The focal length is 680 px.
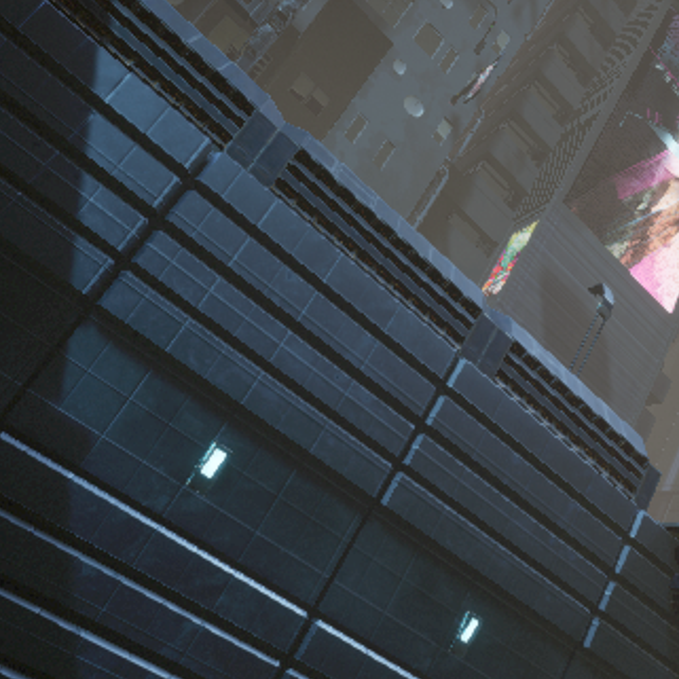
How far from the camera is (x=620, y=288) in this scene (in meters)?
31.7

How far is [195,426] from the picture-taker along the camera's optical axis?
38.3 ft

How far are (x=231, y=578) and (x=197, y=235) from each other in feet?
19.2

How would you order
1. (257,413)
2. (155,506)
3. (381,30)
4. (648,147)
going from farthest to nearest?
1. (648,147)
2. (381,30)
3. (257,413)
4. (155,506)

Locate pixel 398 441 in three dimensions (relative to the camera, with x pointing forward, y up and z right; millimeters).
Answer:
(12898, -2034, 1176)

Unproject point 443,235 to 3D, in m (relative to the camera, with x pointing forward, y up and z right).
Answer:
(31.77, 4.48, 4.87)

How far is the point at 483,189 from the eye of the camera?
3325 cm

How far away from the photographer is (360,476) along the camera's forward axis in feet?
40.8

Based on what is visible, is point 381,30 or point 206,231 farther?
point 381,30

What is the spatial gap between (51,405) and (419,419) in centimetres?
653

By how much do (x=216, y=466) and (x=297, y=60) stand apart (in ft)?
88.2

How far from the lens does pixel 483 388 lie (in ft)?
45.7

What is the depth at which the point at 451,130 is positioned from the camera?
3117 centimetres

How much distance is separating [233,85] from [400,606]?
33.7 ft

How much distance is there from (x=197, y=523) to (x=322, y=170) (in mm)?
7189

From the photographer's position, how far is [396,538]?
41.6 ft

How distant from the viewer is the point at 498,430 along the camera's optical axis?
1395cm

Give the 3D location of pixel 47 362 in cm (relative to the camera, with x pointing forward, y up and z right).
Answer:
(1119, -47, -457)

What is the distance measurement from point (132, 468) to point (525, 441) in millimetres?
7952

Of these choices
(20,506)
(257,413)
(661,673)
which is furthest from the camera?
(661,673)

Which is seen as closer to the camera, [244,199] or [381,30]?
[244,199]

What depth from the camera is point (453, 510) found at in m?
13.1

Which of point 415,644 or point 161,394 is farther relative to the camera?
point 415,644
